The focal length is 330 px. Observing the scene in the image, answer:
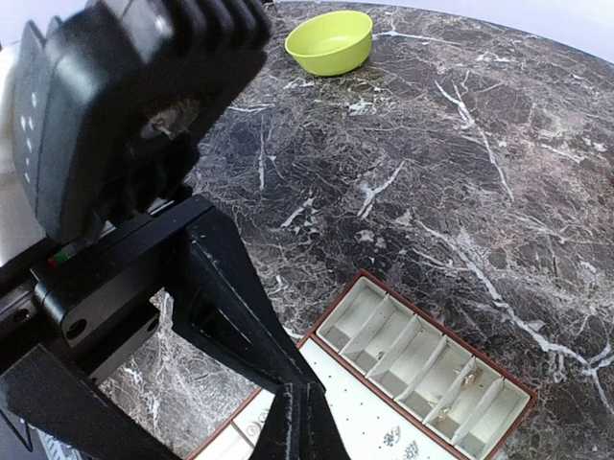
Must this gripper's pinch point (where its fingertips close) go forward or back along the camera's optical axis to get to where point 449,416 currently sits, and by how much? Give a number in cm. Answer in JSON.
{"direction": "forward", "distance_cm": 7.8}

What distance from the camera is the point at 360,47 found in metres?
0.332

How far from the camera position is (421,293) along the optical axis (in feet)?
0.763

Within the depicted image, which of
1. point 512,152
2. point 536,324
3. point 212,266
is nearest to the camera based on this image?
point 212,266

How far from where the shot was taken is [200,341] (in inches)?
4.99

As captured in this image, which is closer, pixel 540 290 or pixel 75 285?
pixel 75 285

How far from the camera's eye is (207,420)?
0.241 m

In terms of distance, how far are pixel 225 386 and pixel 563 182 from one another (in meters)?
0.342

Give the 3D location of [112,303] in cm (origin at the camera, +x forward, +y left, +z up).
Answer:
(8.9, 5.8, -2.3)

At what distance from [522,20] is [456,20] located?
0.336ft

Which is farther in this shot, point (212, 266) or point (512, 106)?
point (512, 106)

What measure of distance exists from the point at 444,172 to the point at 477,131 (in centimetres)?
6.2

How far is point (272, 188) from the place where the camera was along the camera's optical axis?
0.332 metres

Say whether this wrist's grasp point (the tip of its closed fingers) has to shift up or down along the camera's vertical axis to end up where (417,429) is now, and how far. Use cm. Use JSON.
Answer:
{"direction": "down", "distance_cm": 7.2}

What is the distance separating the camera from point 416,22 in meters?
0.389

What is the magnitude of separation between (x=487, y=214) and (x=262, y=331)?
0.724ft

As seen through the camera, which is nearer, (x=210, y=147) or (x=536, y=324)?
(x=536, y=324)

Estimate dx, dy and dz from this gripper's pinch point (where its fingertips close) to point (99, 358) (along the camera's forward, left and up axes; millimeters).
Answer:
(8, 75, 4)

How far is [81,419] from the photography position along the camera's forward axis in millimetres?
59

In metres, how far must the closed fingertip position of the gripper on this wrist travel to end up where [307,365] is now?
0.013

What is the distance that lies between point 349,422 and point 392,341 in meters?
0.064

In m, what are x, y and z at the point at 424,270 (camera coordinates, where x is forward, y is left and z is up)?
(0.239, -0.097, -0.031)

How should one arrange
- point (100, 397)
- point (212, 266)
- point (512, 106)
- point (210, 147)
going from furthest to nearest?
point (210, 147), point (512, 106), point (212, 266), point (100, 397)

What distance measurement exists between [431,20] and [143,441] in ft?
1.740

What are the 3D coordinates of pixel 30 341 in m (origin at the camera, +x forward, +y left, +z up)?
(0.063, 0.070, -0.029)

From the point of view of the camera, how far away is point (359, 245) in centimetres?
26.9

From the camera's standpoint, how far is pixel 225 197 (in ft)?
1.147
